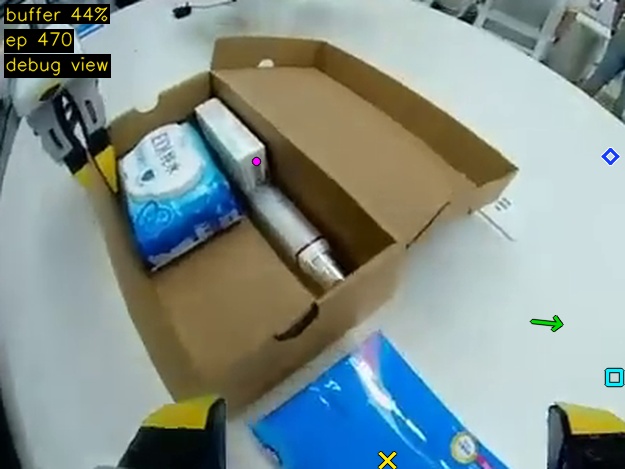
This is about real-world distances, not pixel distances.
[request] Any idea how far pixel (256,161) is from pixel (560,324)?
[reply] 317 mm
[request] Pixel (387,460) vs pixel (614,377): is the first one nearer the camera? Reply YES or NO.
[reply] YES
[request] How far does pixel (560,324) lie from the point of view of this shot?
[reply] 234 mm
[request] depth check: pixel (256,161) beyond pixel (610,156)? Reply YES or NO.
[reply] NO
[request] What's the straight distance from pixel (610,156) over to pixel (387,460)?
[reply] 621 mm
